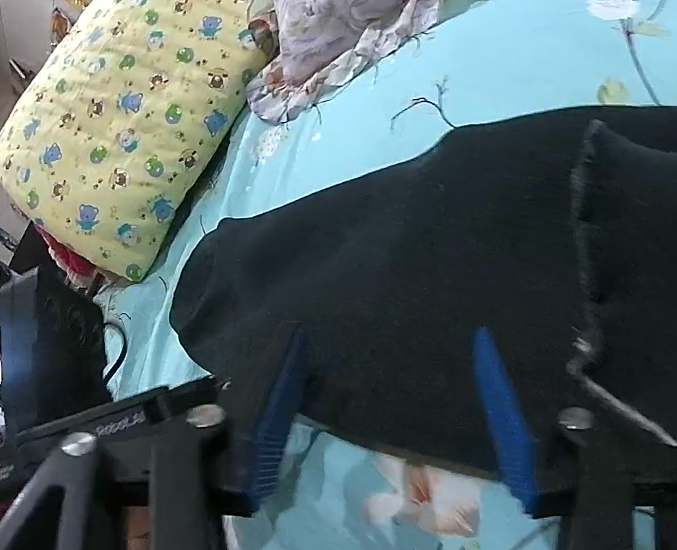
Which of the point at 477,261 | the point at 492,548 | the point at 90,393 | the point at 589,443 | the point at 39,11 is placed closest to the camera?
the point at 589,443

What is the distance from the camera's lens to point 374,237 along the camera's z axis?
252 mm

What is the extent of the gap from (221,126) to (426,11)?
13.52 inches

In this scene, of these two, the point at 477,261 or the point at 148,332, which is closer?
the point at 477,261

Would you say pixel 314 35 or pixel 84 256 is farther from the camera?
pixel 84 256

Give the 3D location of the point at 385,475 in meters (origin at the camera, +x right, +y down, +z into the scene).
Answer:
(0.020, 0.096, 0.197)

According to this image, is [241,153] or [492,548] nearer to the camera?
[492,548]

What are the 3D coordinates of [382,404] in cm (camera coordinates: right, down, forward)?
(1.9, 6.1, 20.3)

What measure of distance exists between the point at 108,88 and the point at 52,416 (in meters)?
0.522

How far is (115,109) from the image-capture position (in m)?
0.536

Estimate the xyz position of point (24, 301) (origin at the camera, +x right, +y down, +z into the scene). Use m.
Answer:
(-0.161, 0.019, 0.187)

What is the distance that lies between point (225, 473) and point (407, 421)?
13.0 centimetres

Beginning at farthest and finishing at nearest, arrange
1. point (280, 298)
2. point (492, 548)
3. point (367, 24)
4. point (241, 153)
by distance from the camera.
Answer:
point (241, 153) > point (367, 24) > point (280, 298) > point (492, 548)

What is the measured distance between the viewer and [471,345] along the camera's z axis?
0.589ft

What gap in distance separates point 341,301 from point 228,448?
0.171 meters

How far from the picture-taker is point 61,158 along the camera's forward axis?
1.720 ft

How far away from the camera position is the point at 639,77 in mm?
164

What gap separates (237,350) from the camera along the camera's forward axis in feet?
1.008

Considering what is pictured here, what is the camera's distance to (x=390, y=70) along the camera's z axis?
36.5 cm

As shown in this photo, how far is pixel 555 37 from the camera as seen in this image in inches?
8.65

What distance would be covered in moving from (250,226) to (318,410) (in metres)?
0.181

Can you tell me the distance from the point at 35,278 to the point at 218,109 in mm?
433

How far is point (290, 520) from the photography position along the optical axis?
0.745 feet
